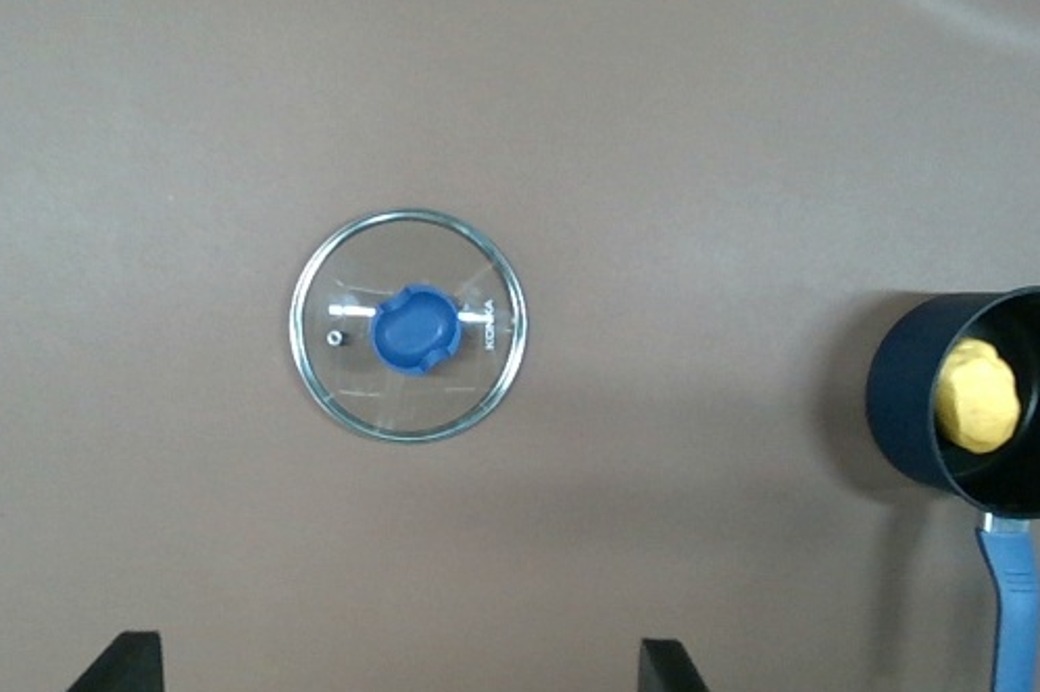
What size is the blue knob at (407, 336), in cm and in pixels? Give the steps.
Actual size ≈ 6.2 cm
Opposite edges: (380, 355), (456, 303)
Size in pixels = √((456 - 380)² + (355 - 303)²) = 92 px
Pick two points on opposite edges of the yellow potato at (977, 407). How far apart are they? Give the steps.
Actual size ≈ 8.3 cm
Opposite edges: (970, 450), (988, 345)
Size in pixels = √((988 - 970)² + (450 - 345)²) = 107 px
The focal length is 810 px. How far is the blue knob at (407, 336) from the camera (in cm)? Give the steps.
Depth = focal length · actual size / size in pixels = 810 · 6.2 / 92 = 54.6 cm
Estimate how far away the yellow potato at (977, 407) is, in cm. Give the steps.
Depth = focal length · actual size / size in pixels = 810 · 8.3 / 107 = 62.8 cm
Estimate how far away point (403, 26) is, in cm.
57.7
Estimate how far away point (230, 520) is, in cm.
59.7
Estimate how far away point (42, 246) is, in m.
0.561
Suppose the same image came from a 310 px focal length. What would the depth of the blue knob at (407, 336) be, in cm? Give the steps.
Depth = focal length · actual size / size in pixels = 310 · 6.2 / 92 = 20.9 cm
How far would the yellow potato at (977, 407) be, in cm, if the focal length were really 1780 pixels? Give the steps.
Depth = focal length · actual size / size in pixels = 1780 · 8.3 / 107 = 138.1 cm
